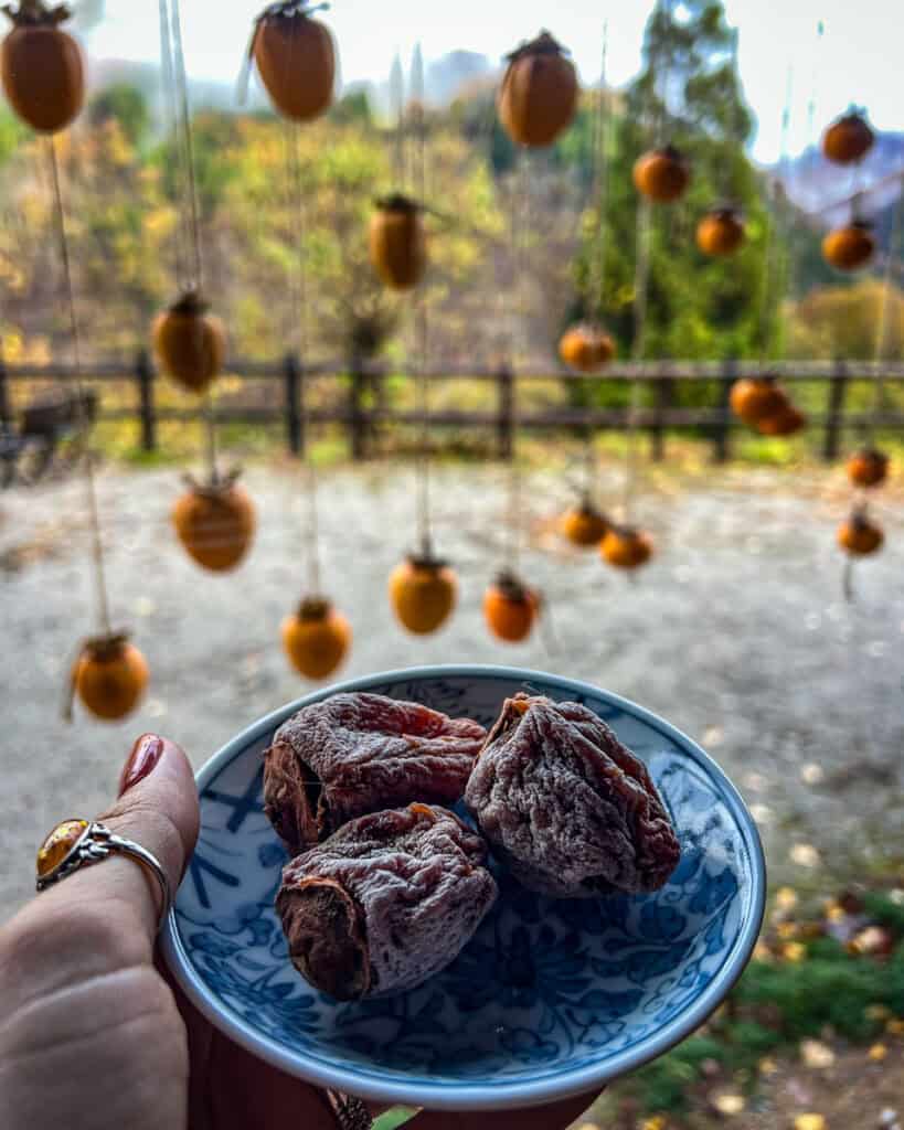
Can the hand, opened 20 cm, get around the blue and white ceramic plate at (517,960)? Answer yes or no. Answer: yes
Give me a length estimate for the silver ring at (92,851). [cm] Answer: 2.8
wondering how long the wrinkled dried fruit at (363,761) is
[cm] Answer: 5.3
The silver ring at (92,851) is how far from the camera? [cm] Answer: 28.9
